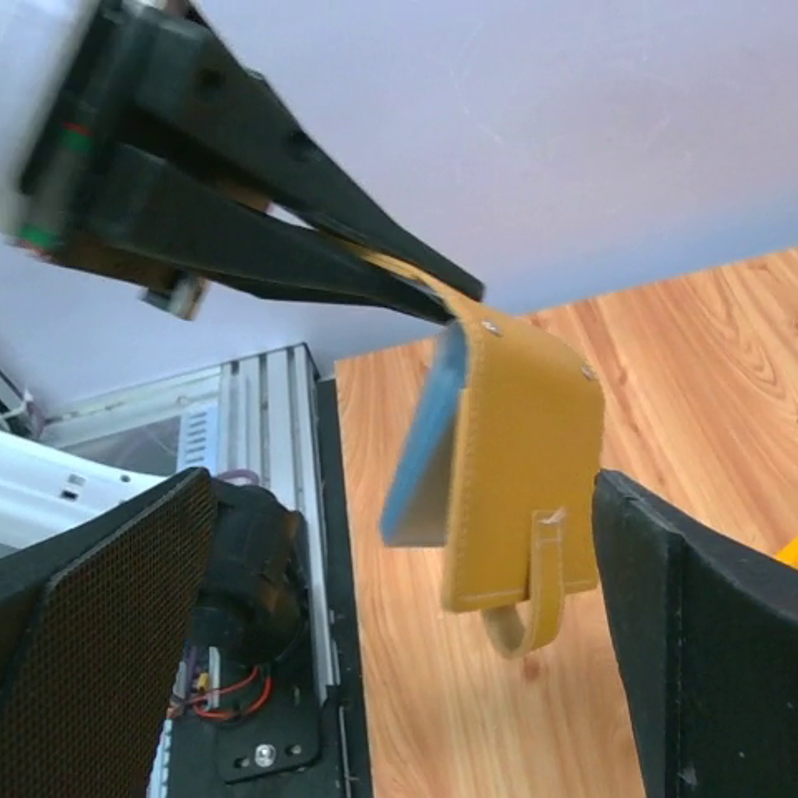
Operator: In which lateral direction, left or right, does the wallet located at 497,466 sit relative to the gripper?
A) left B) right
Robot: B) right
Operator: What is the remaining forward travel for the fingers to reach the wallet located at 497,466?
A) 12.9 cm B) 6.0 cm C) 2.8 cm
Robot: C) 2.8 cm
